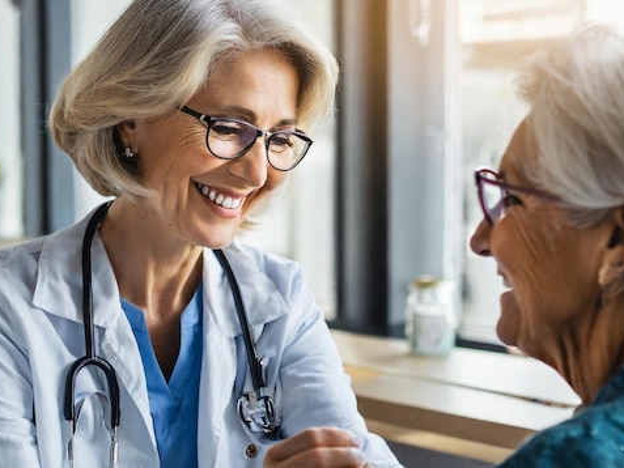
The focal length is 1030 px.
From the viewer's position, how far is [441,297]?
102 inches

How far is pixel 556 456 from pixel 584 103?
34 cm

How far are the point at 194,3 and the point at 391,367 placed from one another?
3.74 feet

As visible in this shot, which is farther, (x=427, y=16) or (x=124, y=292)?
(x=427, y=16)

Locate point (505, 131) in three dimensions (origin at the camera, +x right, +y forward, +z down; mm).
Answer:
(221, 1175, -117)

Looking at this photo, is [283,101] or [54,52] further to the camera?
[54,52]

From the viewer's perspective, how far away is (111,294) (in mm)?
1642

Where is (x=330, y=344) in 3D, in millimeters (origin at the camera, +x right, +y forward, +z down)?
(32, 1792, 192)

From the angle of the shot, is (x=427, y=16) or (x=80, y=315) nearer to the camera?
(x=80, y=315)

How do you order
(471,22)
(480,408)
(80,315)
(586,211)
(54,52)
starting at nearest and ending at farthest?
(586,211) < (80,315) < (480,408) < (471,22) < (54,52)

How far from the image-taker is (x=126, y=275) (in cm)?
172

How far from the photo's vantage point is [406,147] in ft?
9.65

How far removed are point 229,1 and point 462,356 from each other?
127 centimetres

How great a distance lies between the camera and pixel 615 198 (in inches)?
39.5

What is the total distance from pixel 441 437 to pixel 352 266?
32.6 inches

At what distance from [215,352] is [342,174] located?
1394 millimetres

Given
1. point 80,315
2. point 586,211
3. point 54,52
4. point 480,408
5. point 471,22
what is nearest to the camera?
point 586,211

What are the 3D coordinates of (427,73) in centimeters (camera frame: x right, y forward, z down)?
(33, 293, -45)

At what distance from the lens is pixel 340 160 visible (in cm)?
299

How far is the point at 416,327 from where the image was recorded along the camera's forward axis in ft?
8.54

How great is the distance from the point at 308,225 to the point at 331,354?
155 cm

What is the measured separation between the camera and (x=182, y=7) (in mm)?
1611

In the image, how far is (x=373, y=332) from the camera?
119 inches
